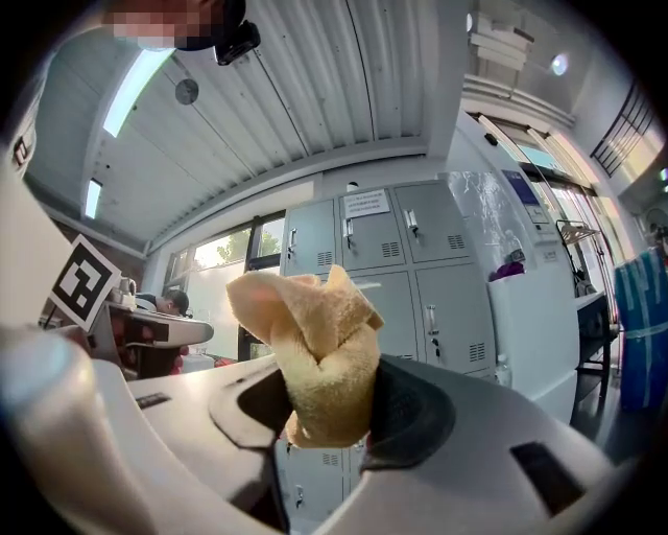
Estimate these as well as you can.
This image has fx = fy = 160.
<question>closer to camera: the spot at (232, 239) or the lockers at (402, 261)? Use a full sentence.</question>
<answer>Of the lockers at (402, 261) and the spot at (232, 239), the one nearer the lens is the lockers at (402, 261).</answer>
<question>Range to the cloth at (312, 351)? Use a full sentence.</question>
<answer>In this image, the depth of the cloth at (312, 351) is roughly 7.5 cm.</answer>
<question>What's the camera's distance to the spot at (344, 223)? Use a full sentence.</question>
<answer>In this image, the depth of the spot at (344, 223) is roughly 73.9 cm.</answer>
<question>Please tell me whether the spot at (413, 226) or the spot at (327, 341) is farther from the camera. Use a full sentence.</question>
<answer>Of the spot at (413, 226) and the spot at (327, 341), the one sitting further away is the spot at (413, 226).</answer>
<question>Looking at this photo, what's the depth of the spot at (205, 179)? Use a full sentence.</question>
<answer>The spot at (205, 179) has a depth from the camera of 151.1 cm.</answer>
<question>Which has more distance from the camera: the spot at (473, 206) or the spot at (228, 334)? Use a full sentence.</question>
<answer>Between the spot at (228, 334) and the spot at (473, 206), the object deeper in the scene is the spot at (228, 334).</answer>
